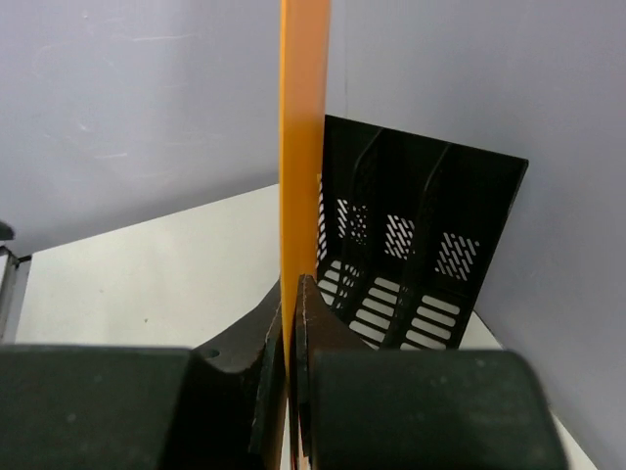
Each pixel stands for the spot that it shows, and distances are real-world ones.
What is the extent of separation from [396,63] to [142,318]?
0.57 meters

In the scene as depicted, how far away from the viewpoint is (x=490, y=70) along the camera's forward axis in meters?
0.42

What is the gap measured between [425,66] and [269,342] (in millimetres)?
537

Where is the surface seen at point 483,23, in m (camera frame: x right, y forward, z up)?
(0.184, 0.409, 0.234)

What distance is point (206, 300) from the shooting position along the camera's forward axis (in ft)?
2.12

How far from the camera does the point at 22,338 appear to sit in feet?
2.02

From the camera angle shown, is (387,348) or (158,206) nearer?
(387,348)

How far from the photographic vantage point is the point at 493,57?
41.2cm

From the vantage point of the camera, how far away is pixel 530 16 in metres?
0.35

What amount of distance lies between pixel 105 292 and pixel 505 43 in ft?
2.29

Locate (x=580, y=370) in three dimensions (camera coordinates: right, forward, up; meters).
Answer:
(0.302, 0.427, -0.146)

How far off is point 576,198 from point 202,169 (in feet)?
2.12

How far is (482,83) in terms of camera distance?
1.433 ft

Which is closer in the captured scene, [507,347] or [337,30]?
[507,347]

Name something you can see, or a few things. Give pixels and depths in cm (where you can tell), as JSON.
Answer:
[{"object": "folder", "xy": [305, 127]}, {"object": "rack", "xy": [421, 225]}, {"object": "desk", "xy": [147, 264], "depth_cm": 70.9}]

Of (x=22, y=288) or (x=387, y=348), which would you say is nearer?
(x=387, y=348)

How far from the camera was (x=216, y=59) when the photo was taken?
0.65m

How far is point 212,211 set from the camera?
80.0cm
